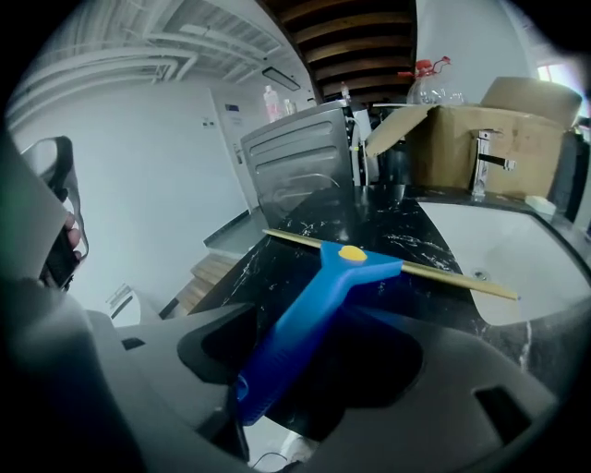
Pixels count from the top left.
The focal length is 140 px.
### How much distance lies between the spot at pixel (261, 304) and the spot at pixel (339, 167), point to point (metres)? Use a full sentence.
A straight line from the spot at pixel (261, 304) to the spot at pixel (339, 167) would be 0.541 m long.

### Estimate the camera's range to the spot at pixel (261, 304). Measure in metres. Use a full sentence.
The spot at pixel (261, 304) has a depth from the camera of 0.131 m.

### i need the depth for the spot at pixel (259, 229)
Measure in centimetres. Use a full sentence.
From the viewpoint of this photo, the spot at pixel (259, 229) is 165.8 cm away.

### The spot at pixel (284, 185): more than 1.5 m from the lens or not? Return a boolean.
false

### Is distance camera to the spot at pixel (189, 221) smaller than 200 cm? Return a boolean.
true

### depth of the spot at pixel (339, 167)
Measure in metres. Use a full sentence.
The distance from the camera to the spot at pixel (339, 167) is 0.504 m.

